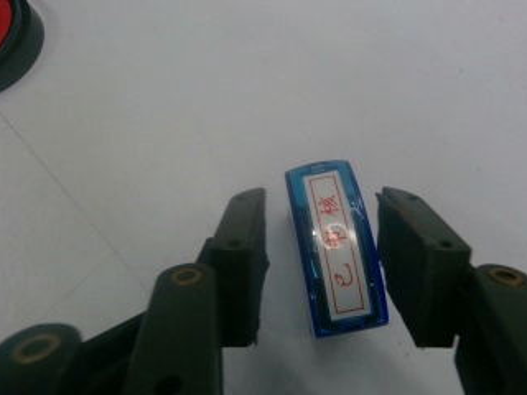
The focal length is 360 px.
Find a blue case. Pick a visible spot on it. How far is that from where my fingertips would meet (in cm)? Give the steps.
Where the fingertips would meet: at (319, 217), depth ≈ 11.2 cm
Blue case: at (338, 254), depth ≈ 9.1 cm
Forward = object depth − fingertip depth = 9.1 − 11.2 = -2.1 cm
Right of the fingertips ≈ 0.3 cm
Down from the fingertips ≈ 0.8 cm
Distance = √(forward² + right² + down²) = √((-2.1)² + 0.3² + 0.8²) = 2.3 cm
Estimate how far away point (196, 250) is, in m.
0.152
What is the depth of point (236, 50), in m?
0.183
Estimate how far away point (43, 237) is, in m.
0.157
